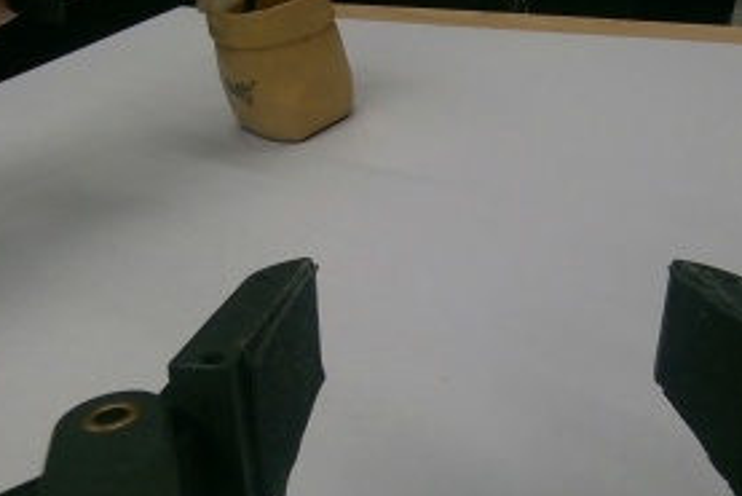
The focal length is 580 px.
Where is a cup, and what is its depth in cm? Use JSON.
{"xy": [279, 52], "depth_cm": 32.3}
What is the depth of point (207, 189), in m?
0.326
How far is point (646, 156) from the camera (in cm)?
29.2
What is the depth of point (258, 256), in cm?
27.0
